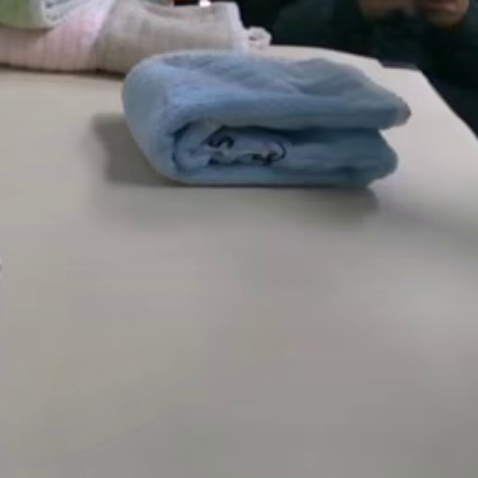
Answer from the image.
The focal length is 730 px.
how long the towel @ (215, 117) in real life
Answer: Around 160 mm, longest side.
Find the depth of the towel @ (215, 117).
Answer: Its depth is about 397 mm.
